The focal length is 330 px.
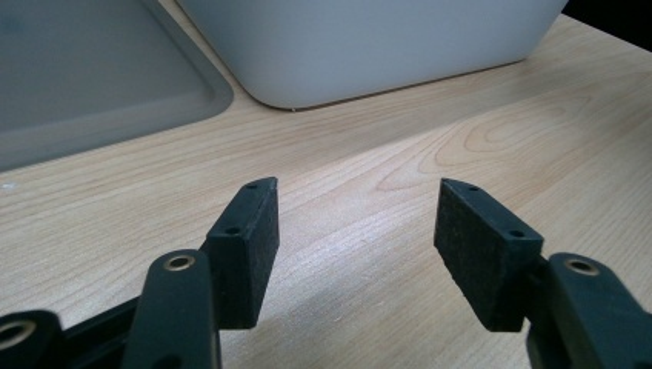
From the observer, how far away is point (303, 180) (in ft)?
0.541

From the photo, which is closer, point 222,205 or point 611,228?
point 222,205

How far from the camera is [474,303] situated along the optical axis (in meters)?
0.080

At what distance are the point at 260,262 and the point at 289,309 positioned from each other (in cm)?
5.0

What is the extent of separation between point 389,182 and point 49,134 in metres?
0.166

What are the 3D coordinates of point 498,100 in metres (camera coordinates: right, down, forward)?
(0.134, -0.066, 0.258)

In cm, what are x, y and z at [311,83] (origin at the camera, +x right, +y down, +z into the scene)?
(-0.8, -5.7, 18.7)

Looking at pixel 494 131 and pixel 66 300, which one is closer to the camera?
pixel 66 300

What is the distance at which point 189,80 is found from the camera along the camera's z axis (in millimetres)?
203

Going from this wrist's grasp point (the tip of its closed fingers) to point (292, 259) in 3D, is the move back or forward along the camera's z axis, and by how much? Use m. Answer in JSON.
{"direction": "forward", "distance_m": 0.021}

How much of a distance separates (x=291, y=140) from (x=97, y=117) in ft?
0.326

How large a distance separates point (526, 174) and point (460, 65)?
0.349 ft

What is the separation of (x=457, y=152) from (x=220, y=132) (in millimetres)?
138

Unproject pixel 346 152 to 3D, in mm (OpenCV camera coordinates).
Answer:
(11, -18, 185)

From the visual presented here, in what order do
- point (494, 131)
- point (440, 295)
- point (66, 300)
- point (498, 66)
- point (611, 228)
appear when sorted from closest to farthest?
1. point (66, 300)
2. point (440, 295)
3. point (611, 228)
4. point (494, 131)
5. point (498, 66)

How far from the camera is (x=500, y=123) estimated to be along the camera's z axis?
0.770 ft

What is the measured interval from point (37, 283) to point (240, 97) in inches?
5.26

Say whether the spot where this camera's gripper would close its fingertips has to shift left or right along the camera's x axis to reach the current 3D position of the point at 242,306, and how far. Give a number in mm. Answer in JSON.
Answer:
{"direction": "left", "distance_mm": 28}

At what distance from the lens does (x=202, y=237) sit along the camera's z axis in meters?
0.134

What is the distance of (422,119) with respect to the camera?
22.1cm

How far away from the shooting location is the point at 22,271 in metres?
0.114

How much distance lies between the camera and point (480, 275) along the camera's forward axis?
7.7 cm

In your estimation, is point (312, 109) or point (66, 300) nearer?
point (66, 300)

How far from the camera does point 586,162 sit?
22.0 centimetres

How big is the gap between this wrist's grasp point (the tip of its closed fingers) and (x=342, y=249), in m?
0.034

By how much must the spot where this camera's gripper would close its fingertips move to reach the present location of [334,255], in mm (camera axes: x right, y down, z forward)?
(-6, 22, 25)

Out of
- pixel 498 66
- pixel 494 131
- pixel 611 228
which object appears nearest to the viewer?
pixel 611 228
